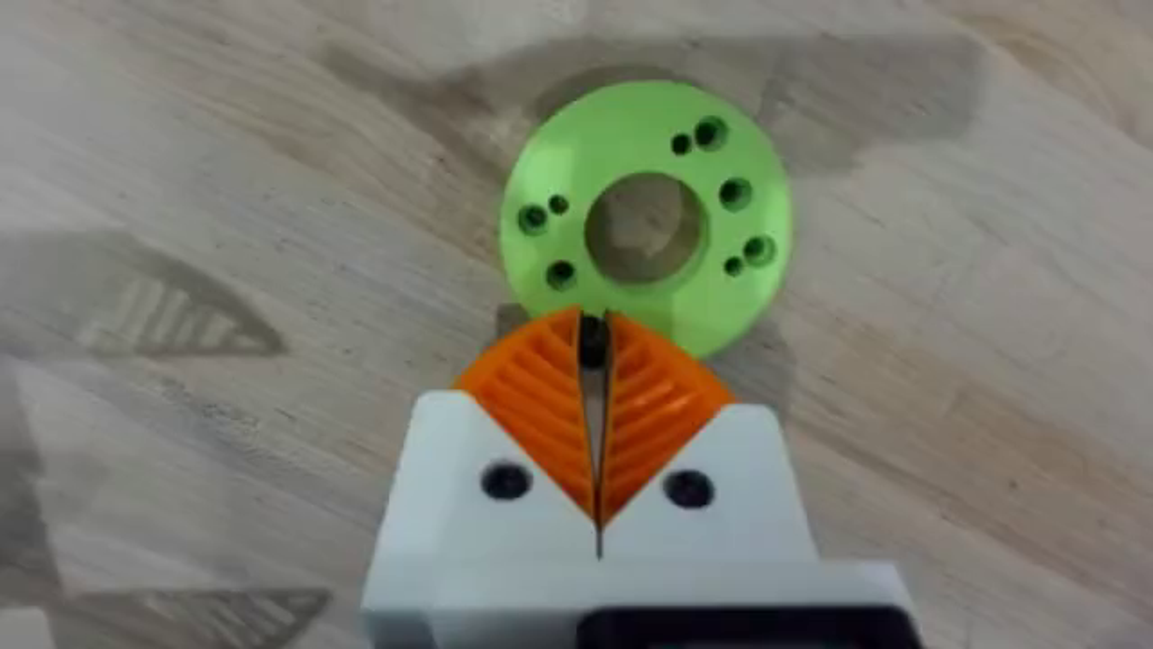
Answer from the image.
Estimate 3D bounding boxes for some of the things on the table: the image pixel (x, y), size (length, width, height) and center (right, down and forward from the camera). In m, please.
1. green disc with holes: [689, 134]; [0.088, 0.076, 0.020]; [0.023, -0.036, 0.210] m

